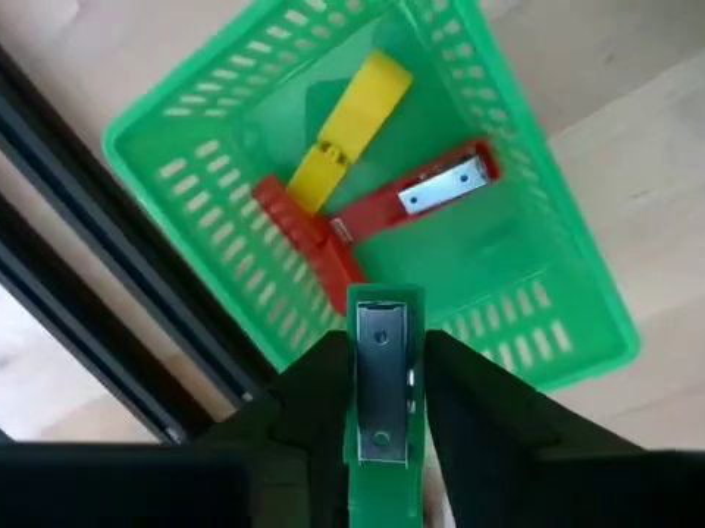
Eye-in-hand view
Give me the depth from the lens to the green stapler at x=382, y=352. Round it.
10 cm

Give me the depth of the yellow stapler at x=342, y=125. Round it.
17 cm

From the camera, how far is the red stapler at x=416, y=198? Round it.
19 cm

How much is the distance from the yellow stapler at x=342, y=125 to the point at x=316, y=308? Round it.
8 cm

